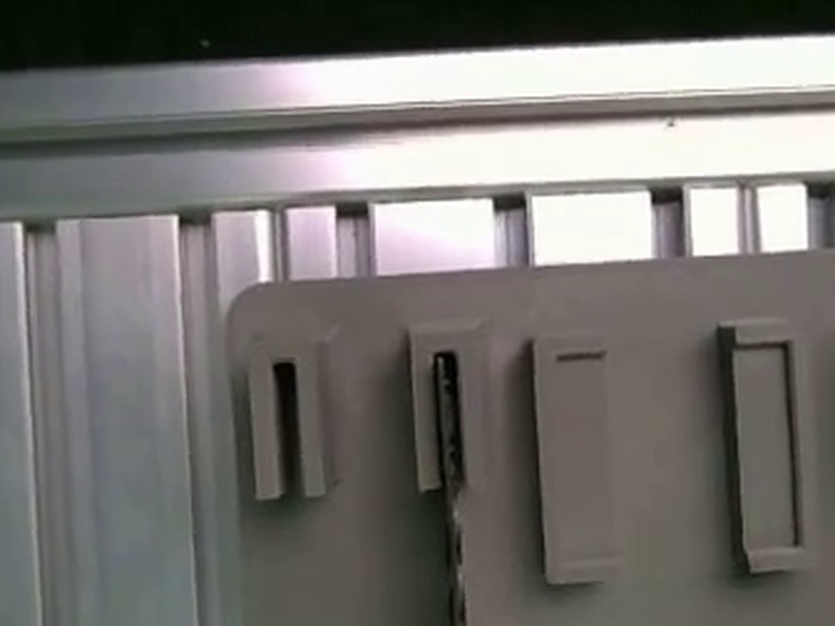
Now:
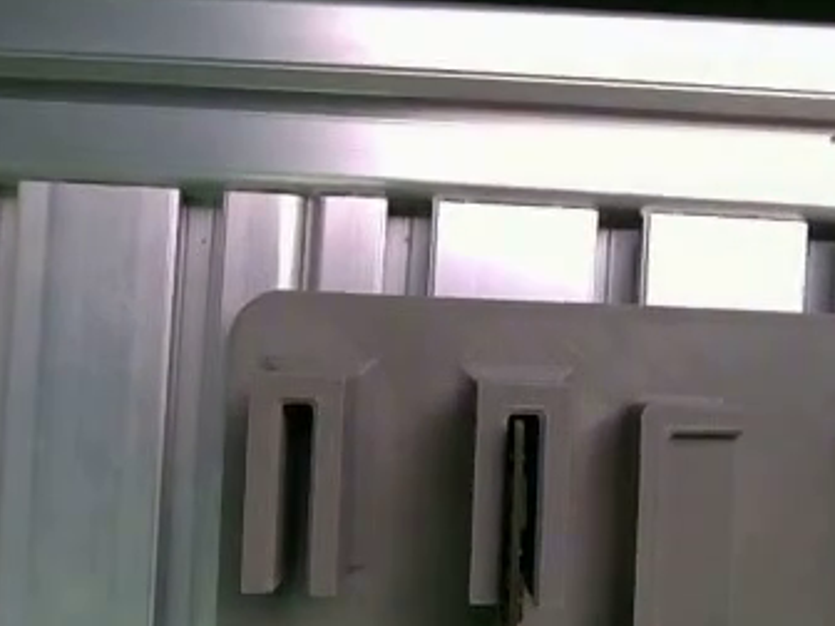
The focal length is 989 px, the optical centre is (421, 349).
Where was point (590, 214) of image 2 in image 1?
[487, 202]
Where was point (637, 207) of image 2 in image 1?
[522, 192]
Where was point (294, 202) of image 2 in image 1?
[265, 215]
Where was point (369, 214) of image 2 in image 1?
[322, 219]
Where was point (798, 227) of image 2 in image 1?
[643, 195]
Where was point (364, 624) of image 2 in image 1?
[349, 522]
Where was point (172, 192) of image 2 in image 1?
[172, 217]
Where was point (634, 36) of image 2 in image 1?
[505, 64]
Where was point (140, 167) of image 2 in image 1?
[144, 201]
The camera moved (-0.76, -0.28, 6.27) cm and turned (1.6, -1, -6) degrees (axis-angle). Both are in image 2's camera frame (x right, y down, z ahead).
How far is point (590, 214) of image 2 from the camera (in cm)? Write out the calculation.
Match in image 1: (487, 202)
Lens distortion: small
With the camera's turn undone = (487, 202) rotated by (-1.6, 1, 6) degrees = (518, 238)
Disparity in x = 518 − 590 = -72 px
Pixels from centre = 518 − 421 = 97 px
Depth = (focal length × move right − pixels from centre × move ahead) / disparity = (989 × (-0.76) − 97 × 6.27) / (-72) = (-751.64 − 608.19) / (-72) = -1359.83 / (-72) = 18.9 cm
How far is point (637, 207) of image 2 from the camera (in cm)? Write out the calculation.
Match in image 1: (522, 192)
Lens distortion: small
With the camera's turn undone = (522, 192) rotated by (-1.6, 1, 6) degrees = (553, 232)
Disparity in x = 553 − 637 = -84 px
Pixels from centre = 553 − 421 = 132 px
Depth = (focal length × move right − pixels from centre × move ahead) / disparity = (989 × (-0.76) − 132 × 6.27) / (-84) = (-751.64 − 827.64) / (-84) = -1579.28 / (-84) = 18.8 cm
